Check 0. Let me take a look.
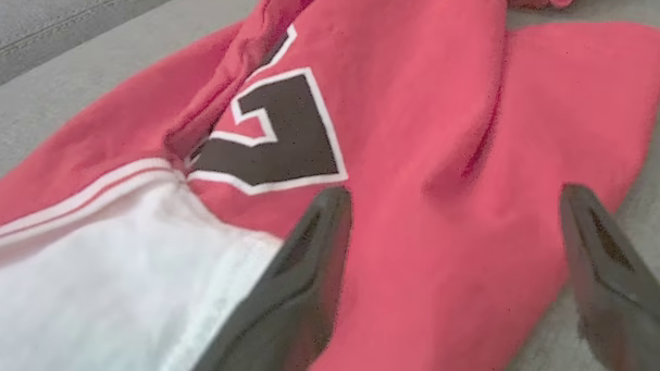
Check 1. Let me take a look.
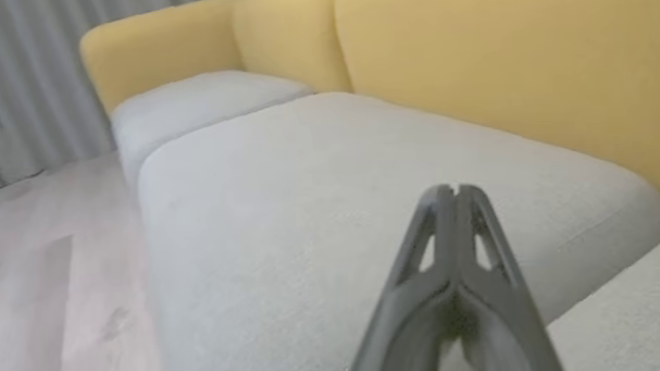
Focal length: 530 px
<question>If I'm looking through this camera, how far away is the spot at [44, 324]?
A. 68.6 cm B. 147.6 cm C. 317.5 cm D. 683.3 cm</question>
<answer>B</answer>
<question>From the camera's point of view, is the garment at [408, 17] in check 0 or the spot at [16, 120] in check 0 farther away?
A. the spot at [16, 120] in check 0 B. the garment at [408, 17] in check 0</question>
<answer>A</answer>
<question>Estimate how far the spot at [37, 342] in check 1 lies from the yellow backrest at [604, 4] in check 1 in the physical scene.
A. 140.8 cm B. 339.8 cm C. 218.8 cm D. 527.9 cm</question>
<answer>A</answer>
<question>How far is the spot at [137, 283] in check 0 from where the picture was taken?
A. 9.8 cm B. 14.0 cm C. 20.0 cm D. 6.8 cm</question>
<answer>B</answer>
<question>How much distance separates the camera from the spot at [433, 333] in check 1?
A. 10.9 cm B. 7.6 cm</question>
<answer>B</answer>
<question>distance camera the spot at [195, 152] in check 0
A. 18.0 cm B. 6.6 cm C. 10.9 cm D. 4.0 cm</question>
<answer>A</answer>
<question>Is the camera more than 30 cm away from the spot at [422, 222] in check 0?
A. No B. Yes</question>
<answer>A</answer>
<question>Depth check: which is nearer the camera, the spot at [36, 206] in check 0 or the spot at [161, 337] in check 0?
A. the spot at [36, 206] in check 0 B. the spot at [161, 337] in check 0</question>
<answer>B</answer>
